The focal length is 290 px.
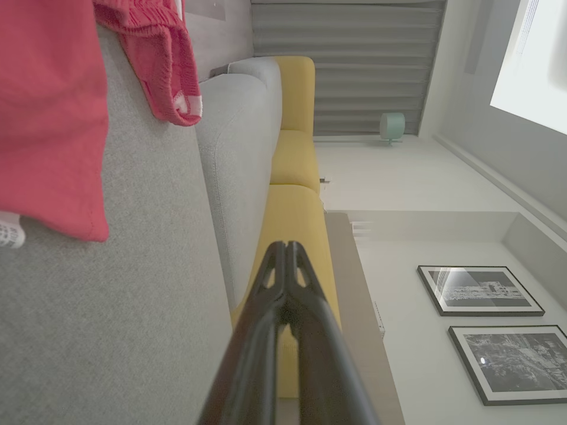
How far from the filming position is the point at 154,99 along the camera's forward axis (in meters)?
0.24

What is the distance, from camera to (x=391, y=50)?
10.968 ft

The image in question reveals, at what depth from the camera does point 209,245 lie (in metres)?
0.43

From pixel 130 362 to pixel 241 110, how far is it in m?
0.84

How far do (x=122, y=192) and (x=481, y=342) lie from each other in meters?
1.83

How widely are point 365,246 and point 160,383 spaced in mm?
2087

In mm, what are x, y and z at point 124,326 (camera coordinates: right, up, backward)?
(-117, -84, -206)

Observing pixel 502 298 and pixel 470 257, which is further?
pixel 470 257

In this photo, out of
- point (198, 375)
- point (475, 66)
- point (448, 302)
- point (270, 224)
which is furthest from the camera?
point (475, 66)

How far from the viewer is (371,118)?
12.276 feet

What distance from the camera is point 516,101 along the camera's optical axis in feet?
8.14

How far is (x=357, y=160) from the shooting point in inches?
119.72

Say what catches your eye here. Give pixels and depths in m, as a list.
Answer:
- garment (6,106): 0.097 m

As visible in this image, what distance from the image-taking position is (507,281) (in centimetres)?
183.8

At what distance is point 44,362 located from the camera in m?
0.14

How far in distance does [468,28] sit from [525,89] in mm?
1191

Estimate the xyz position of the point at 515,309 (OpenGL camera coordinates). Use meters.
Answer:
(1.371, -0.571, -1.638)

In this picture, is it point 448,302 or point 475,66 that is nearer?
point 448,302
